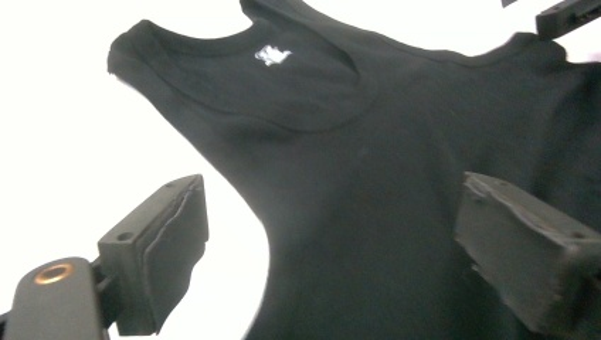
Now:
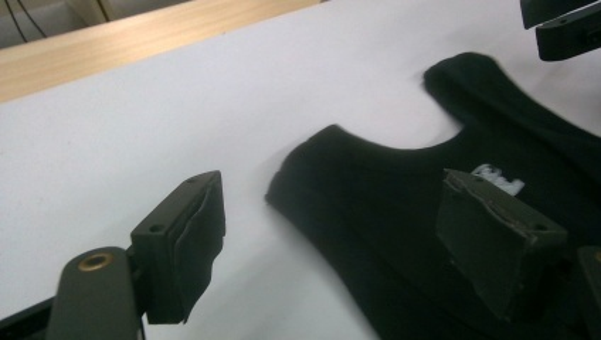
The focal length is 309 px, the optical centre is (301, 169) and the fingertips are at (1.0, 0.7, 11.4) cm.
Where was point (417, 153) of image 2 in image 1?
[218, 40]
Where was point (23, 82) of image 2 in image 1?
out of view
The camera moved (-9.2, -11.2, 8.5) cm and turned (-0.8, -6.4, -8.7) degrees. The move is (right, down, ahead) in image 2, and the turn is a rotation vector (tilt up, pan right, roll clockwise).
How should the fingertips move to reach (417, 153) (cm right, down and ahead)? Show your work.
In image 1: (218, 40)
Lens distortion: small
With the camera's turn undone = (218, 40) rotated by (0.8, 6.4, 8.7) degrees = (274, 29)
Disparity in x = 274 - 417 = -143 px
Pixels from centre = 274 - 301 = -27 px
Depth = (focal length * move right - pixels from centre * move ahead) / disparity = (309 * (-9.2) - (-27) * 8.5) / (-143) = (-2842.8 - (-229.5)) / (-143) = -2613.3 / (-143) = 18.3 cm
Right of the camera = (x - centre x) * depth / focal length = (417 - 301) * 18.3 / 309 = 6.9 cm
Down from the camera = (y - centre y) * depth / focal length = (153 - 169) * 18.3 / 309 = -0.9 cm
From the fingertips = (right, down, depth) - fingertips = (6.9, -0.9, 18.3) - (1.0, 0.7, 11.4) = (5.9, -1.6, 6.9) cm
Between the fingers? no
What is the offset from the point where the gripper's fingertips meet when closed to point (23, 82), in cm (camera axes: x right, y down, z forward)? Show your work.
In image 1: out of view, so can't triangulate
Depth by eye ≈ 22.9 cm
Right of the camera ≈ -20.8 cm
Down from the camera ≈ -6.5 cm
From the fingertips = (right, down, depth) - fingertips = (-20.8, -6.5, 22.9) - (1.0, 0.7, 11.4) = (-21.8, -7.2, 11.5) cm
Between the fingers? no
